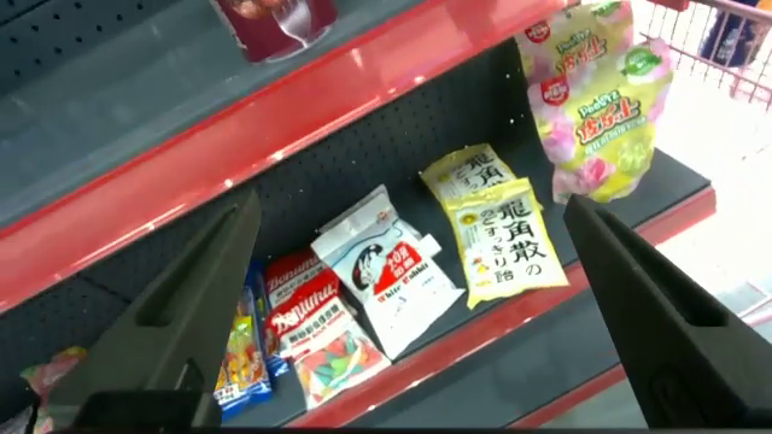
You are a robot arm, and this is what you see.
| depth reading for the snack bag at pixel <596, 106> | 19 in. |
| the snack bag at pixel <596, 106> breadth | 6 in. |
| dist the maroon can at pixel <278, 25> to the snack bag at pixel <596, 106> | 17 in. |
